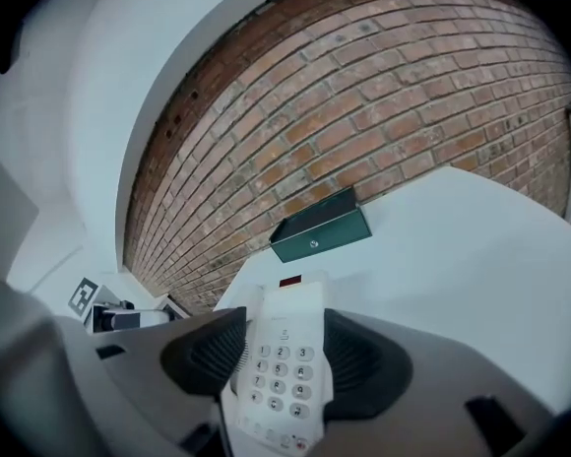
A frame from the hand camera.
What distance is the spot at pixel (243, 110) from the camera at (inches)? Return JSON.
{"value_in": 15.0}
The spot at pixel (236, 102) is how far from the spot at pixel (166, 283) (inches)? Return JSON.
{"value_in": 60.8}
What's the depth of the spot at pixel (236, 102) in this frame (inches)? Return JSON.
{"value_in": 14.7}
